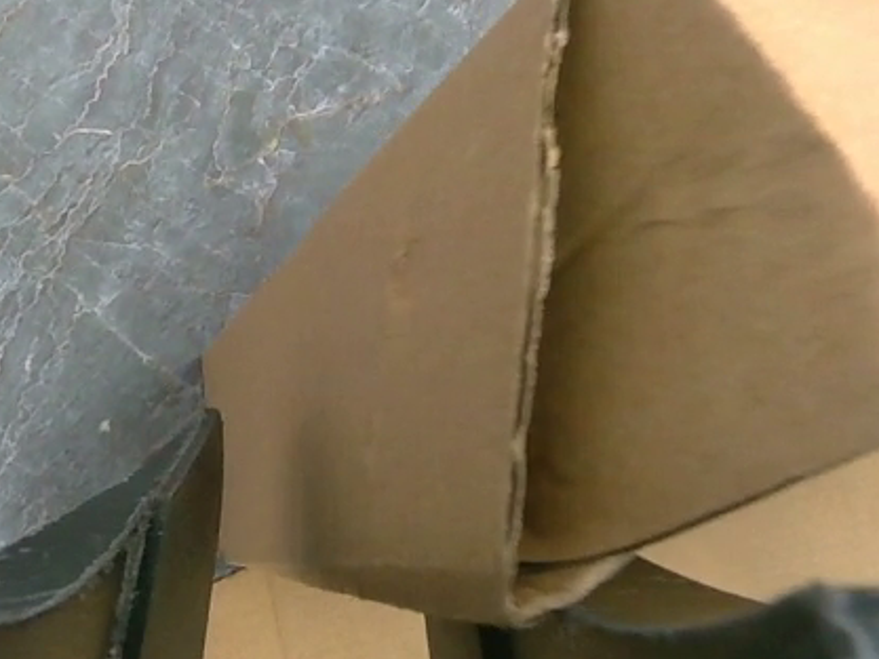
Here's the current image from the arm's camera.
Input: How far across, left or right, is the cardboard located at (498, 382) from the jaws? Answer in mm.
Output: 19 mm to the right
